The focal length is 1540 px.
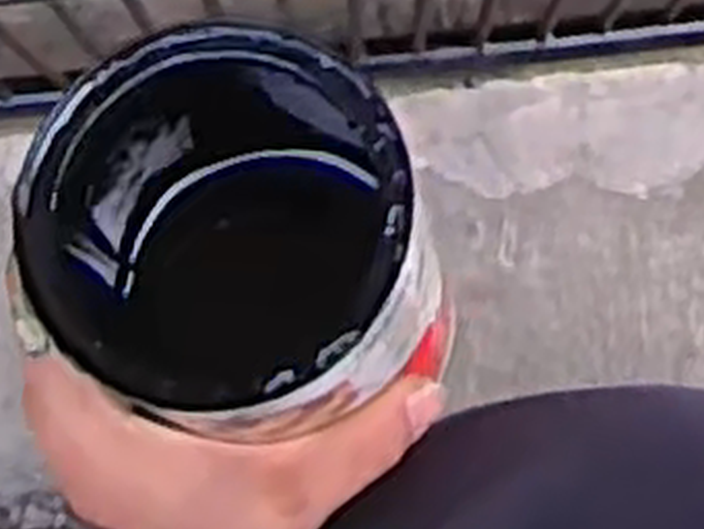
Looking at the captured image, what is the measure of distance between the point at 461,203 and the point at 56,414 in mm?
1338

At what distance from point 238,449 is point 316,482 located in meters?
0.023

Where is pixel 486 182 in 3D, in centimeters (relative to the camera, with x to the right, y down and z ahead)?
(15.5, -9.5, 180.5)

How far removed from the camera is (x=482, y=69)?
159.4cm

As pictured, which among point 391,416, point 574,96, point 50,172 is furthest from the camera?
point 574,96

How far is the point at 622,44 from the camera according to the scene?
1575mm

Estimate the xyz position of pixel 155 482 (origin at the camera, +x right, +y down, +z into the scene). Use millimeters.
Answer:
(-55, 61, 429)

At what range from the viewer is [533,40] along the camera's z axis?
1.561 meters

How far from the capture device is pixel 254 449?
16.62 inches

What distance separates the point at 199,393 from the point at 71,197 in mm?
62

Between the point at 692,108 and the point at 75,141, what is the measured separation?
1445 millimetres

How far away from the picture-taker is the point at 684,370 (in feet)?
6.146

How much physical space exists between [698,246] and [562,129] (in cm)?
21.8

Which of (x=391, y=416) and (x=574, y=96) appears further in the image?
(x=574, y=96)

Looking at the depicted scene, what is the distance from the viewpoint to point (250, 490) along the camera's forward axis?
0.421 metres

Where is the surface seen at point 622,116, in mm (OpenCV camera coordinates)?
(303, -166, 1760)

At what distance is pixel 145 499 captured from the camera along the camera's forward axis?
431 millimetres

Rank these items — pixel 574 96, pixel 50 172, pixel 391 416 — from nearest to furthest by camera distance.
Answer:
pixel 50 172 < pixel 391 416 < pixel 574 96

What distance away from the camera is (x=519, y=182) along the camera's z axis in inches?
70.93

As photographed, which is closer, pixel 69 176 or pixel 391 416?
pixel 69 176

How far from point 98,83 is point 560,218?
57.23 inches

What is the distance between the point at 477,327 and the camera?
1.859 m

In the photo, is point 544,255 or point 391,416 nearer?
point 391,416
